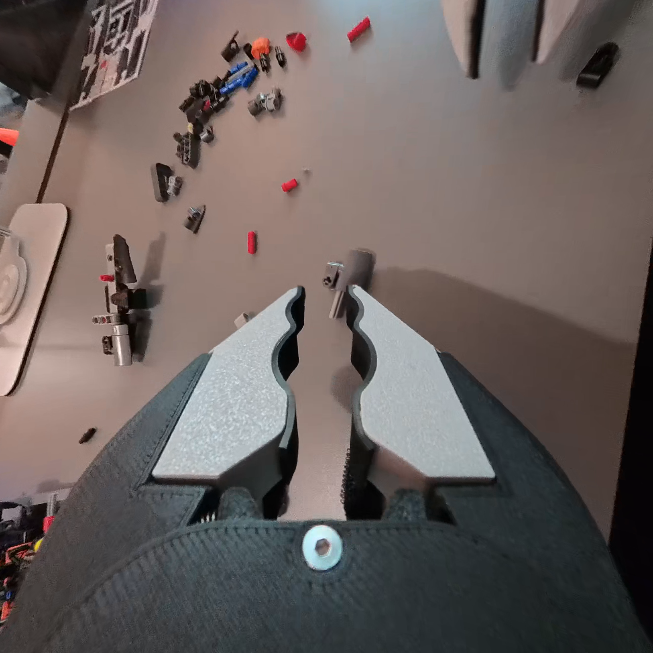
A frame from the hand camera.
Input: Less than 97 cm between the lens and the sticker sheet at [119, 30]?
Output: yes
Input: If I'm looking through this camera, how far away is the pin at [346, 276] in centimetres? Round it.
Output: Around 18 cm.
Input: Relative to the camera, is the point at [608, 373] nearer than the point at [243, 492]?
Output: no
